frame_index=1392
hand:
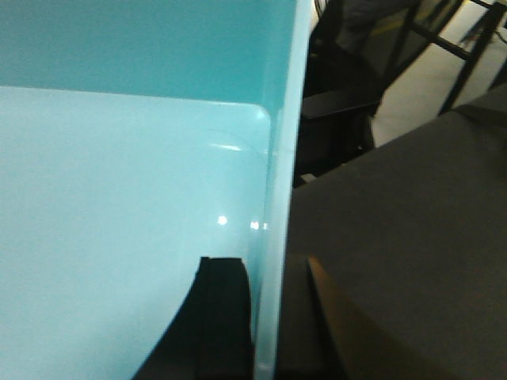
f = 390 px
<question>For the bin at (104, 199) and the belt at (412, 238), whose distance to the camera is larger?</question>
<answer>The belt.</answer>
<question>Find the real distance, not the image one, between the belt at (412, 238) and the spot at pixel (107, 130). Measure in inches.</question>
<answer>18.2 inches.</answer>
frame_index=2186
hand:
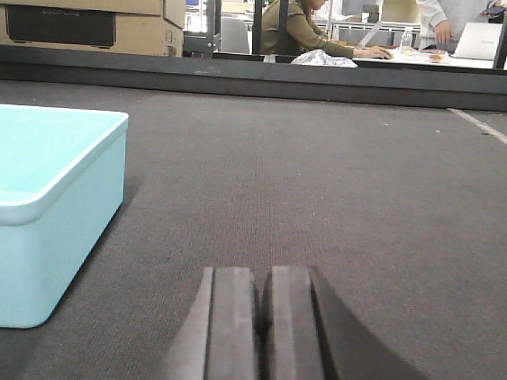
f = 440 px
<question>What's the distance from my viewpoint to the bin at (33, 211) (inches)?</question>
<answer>10.9 inches.</answer>
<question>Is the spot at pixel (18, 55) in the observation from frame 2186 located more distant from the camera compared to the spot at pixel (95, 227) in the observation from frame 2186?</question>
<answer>Yes.</answer>
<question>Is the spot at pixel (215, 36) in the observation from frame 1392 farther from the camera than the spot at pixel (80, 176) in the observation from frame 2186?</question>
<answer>No.</answer>
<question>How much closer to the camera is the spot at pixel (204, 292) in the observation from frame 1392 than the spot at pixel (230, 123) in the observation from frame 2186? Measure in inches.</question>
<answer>29.2 inches.</answer>
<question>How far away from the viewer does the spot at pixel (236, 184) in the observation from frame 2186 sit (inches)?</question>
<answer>22.6 inches.</answer>
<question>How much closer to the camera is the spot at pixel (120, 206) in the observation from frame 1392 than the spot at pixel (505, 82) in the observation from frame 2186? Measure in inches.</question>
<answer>31.6 inches.</answer>
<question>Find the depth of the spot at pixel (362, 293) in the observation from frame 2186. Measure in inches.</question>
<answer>14.8 inches.</answer>
